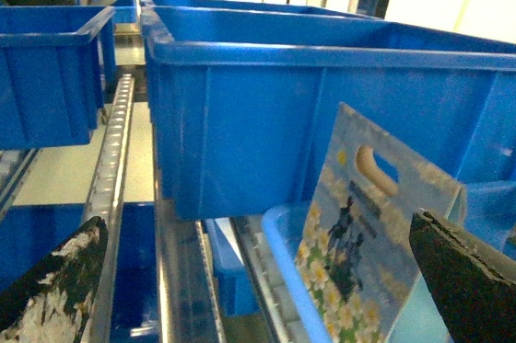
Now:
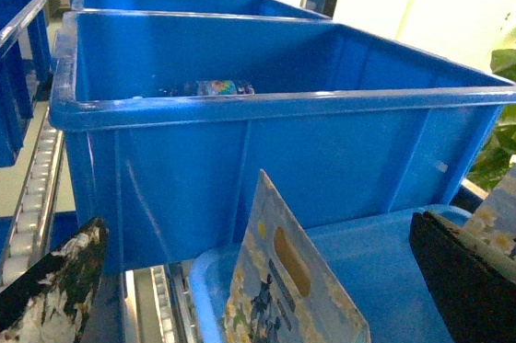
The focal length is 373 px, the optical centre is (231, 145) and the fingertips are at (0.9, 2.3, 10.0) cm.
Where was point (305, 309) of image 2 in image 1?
[393, 208]
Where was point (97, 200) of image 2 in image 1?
[185, 136]
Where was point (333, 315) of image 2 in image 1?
[425, 196]
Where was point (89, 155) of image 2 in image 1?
[183, 89]
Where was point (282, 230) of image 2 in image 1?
[365, 146]
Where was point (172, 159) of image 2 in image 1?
[254, 101]
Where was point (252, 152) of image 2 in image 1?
[324, 101]
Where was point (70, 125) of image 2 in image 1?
[171, 58]
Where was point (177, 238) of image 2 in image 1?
[251, 188]
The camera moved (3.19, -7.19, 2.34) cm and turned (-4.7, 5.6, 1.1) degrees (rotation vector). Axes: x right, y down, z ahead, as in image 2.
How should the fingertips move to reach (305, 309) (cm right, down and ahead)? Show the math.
Match in image 1: (393, 208)
Lens distortion: small
Without the rotation = (393, 208) rotated by (4.7, -5.6, -1.1) degrees = (351, 173)
Shift in y = 173 − 309 = -136 px
Pixels from centre = 173 − 145 = 28 px
Depth = (focal length × move down − pixels from centre × move ahead) ÷ shift = (373 × (-7.19) − 28 × 2.34) ÷ (-136) = (-2681.87 − 65.52) ÷ (-136) = -2747.39 ÷ (-136) = 20.2 cm
Right of the camera ≈ 4.1 cm
Down from the camera ≈ 9.0 cm
From the fingertips = (right, down, depth) − fingertips = (4.1, 9.0, 20.2) − (0.9, 2.3, 10.0) = (3.2, 6.7, 10.2) cm
Between the fingers? no
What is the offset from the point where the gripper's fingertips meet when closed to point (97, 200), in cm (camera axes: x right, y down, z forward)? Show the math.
Match in image 1: (185, 136)
Lens distortion: small
Without the rotation = (185, 136) rotated by (4.7, -5.6, -1.1) degrees = (147, 106)
Shift in y = 106 − 200 = -94 px
Pixels from centre = 106 − 145 = -39 px
Depth = (focal length × move down − pixels from centre × move ahead) ÷ shift = (373 × (-7.19) − (-39) × 2.34) ÷ (-94) = (-2681.87 − (-91.26)) ÷ (-94) = -2590.61 ÷ (-94) = 27.6 cm
Right of the camera = (x − centre x) × depth ÷ focal length = (97 − 231) × 27.6 ÷ 373 = -9.9 cm
Down from the camera = (y − centre y) × depth ÷ focal length = (200 − 145) × 27.6 ÷ 373 = 4.1 cm
From the fingertips = (right, down, depth) − fingertips = (-9.9, 4.1, 27.6) − (0.9, 2.3, 10.0) = (-10.8, 1.8, 17.6) cm
Between the fingers? no
